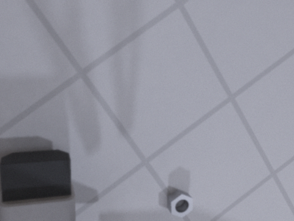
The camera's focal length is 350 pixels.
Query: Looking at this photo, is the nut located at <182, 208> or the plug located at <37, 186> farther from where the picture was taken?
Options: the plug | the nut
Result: the nut
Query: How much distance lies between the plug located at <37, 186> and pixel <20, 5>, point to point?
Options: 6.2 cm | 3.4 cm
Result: 6.2 cm
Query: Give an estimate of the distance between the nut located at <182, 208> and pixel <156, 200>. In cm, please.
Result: 1.2 cm.
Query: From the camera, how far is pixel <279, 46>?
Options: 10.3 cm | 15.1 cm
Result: 15.1 cm
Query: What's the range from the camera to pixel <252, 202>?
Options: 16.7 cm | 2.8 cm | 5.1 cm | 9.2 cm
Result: 16.7 cm
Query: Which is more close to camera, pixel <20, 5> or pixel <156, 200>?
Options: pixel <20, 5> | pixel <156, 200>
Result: pixel <20, 5>
